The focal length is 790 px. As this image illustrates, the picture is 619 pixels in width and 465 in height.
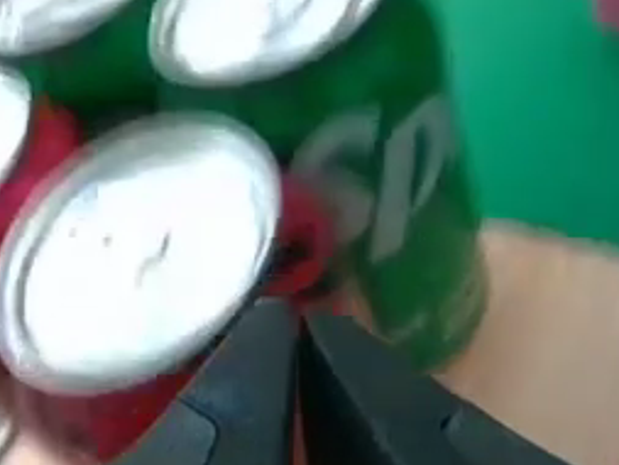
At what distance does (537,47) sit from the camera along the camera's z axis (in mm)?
374

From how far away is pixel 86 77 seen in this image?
0.191 m

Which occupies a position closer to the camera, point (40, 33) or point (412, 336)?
point (40, 33)

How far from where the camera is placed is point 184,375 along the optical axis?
0.119m

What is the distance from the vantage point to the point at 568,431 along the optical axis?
218mm

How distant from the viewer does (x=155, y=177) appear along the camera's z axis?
0.469ft

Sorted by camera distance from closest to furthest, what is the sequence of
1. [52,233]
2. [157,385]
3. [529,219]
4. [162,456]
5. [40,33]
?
[162,456] < [157,385] < [52,233] < [40,33] < [529,219]

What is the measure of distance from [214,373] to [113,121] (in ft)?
0.432

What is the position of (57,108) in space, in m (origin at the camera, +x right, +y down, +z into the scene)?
(-0.065, -0.032, 0.195)

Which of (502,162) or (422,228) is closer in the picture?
(422,228)

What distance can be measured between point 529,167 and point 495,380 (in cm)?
12.7

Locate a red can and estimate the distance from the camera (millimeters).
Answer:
[130, 265], 130 millimeters

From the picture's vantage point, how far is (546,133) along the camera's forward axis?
34.2 centimetres

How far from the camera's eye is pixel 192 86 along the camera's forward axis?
6.26 inches

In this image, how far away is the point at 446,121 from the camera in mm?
179

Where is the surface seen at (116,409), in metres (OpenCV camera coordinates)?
(-0.030, 0.027, 0.121)

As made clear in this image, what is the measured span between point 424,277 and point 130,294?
9.7cm

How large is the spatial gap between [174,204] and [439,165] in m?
0.071
